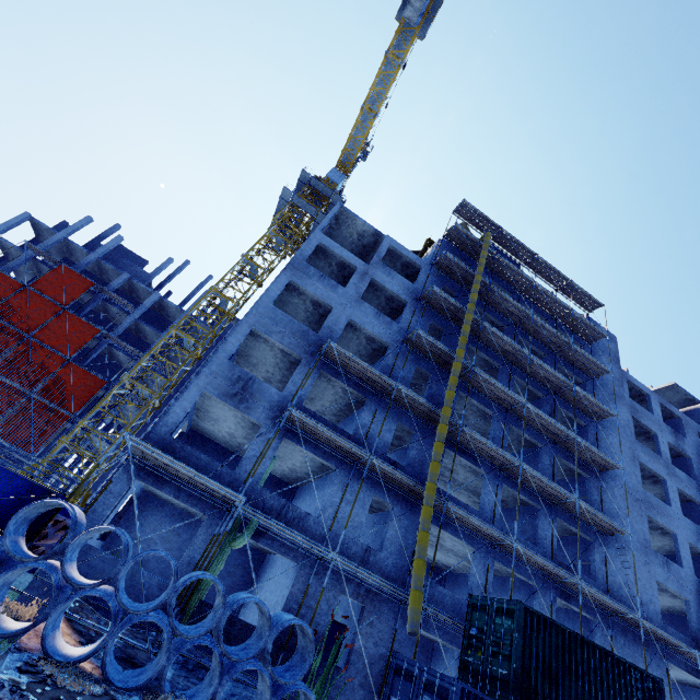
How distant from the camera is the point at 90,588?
7.34 metres

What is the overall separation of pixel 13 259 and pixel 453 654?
5104 centimetres

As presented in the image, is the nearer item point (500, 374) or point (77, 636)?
point (77, 636)

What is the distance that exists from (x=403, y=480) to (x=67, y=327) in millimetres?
35672

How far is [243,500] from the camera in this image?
10727mm

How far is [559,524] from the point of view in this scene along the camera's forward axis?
21641 millimetres

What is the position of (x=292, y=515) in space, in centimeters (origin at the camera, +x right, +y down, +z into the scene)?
(-233, 671, 1417)

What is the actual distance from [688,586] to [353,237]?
104 ft

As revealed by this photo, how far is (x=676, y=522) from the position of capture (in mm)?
24562

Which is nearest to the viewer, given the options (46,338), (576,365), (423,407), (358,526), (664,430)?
(358,526)

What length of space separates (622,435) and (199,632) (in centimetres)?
3047

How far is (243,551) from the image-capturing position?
19.7 meters

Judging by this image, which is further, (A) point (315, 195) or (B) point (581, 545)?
(A) point (315, 195)

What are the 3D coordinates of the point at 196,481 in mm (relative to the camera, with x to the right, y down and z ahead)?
(-5204, 4463, 11852)

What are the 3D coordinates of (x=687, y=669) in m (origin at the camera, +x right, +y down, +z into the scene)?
(18.42, 17.47, 19.11)

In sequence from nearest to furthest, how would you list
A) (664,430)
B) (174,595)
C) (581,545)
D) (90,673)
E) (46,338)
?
(90,673), (174,595), (581,545), (664,430), (46,338)

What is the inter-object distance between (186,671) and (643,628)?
72.9 feet

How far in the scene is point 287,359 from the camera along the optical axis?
19.3 metres

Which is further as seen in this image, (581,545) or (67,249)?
(67,249)

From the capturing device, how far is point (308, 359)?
1783 cm

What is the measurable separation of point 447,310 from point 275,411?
1340cm

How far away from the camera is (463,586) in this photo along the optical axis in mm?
22203

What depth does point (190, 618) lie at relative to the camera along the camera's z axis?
11.5 m
